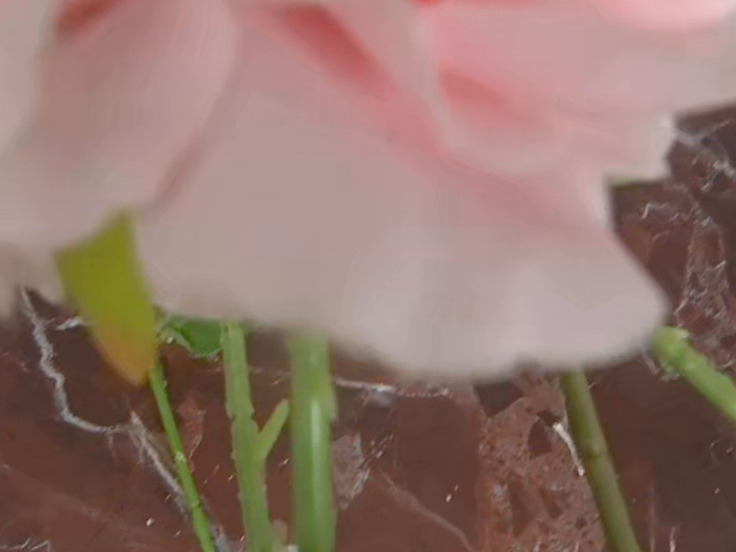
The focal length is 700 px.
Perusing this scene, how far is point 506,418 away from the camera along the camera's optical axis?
36.9 cm

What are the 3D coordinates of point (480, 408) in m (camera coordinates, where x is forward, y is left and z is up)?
(0.365, -0.056, -0.062)

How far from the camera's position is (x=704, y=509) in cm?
40.1

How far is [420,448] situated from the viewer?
0.345 m

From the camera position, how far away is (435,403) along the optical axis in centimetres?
35.6

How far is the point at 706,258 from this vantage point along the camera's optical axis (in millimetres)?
462

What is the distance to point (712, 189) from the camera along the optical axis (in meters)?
0.486

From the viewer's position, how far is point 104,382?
0.297 meters

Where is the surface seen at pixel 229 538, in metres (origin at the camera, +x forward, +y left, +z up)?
(0.298, 0.060, -0.104)

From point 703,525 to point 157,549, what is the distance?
0.289 m

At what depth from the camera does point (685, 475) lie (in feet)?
1.319

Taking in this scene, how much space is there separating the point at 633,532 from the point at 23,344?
0.304 meters

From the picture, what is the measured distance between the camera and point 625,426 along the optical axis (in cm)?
39.7

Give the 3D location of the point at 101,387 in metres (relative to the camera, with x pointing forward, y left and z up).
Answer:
(0.296, 0.116, -0.045)
